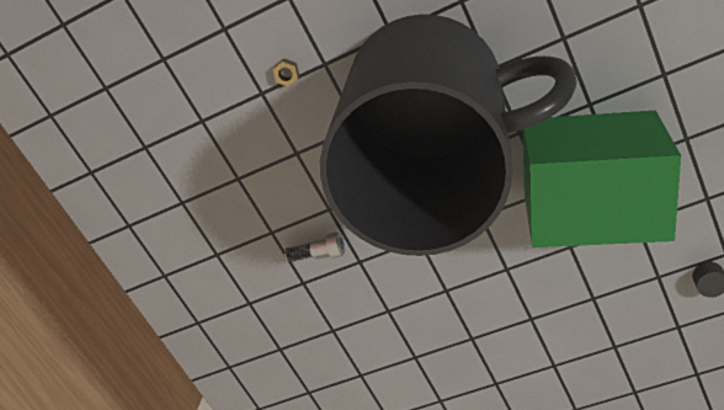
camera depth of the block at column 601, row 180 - 41.0cm
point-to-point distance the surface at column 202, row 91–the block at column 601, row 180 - 23.1cm
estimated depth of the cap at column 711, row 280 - 48.6cm
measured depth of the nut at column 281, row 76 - 46.3cm
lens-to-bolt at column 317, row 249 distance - 50.5cm
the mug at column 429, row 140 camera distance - 47.1cm
